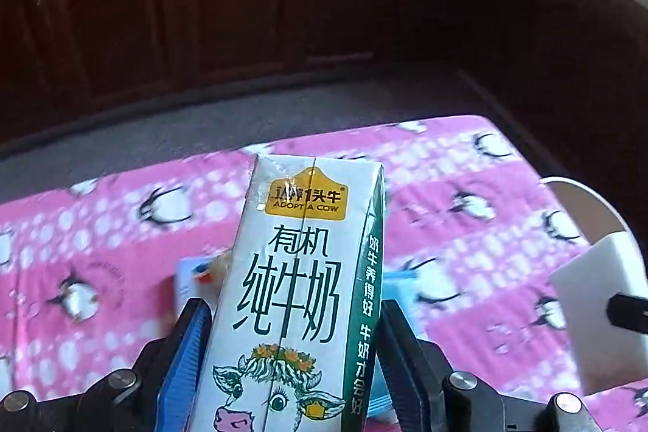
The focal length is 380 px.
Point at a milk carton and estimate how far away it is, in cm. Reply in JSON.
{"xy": [288, 364], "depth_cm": 9.7}
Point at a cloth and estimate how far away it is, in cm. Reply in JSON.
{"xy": [41, 295], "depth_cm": 26.9}
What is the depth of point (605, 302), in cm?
15.0
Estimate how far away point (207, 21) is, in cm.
105.6
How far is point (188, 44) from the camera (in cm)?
109.7
